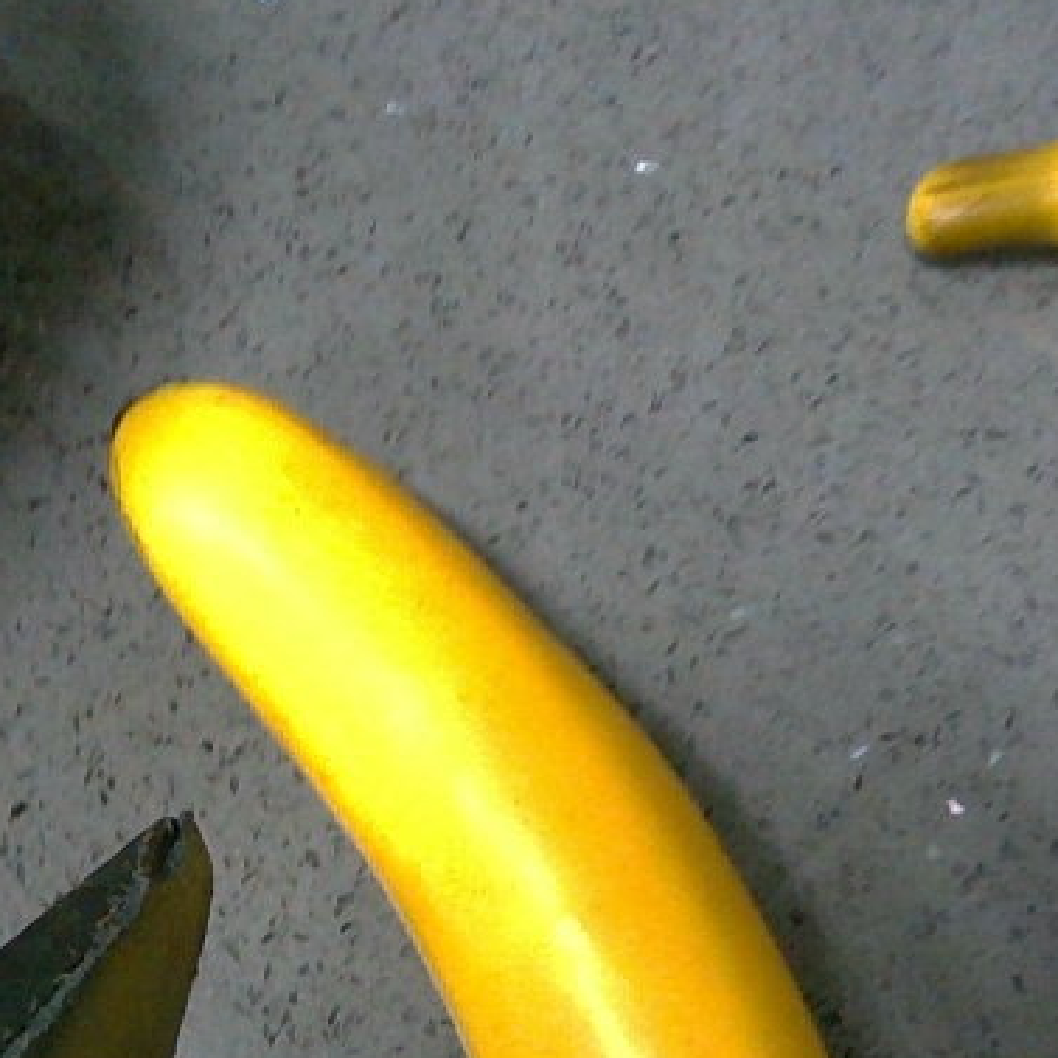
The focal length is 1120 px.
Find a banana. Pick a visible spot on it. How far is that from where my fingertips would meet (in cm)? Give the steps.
Where the fingertips would meet: at (622, 840), depth ≈ 10.0 cm
Banana: at (635, 1025), depth ≈ 11.4 cm
Ahead = object depth - fingertip depth = 11.4 - 10.0 = 1.4 cm
Right of the fingertips ≈ 0.2 cm
Down from the fingertips ≈ 2.2 cm
Distance = √(ahead² + right² + down²) = √(1.4² + 0.2² + 2.2²) = 2.6 cm
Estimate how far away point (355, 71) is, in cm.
23.1
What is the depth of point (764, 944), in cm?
12.5
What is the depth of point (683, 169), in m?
0.216
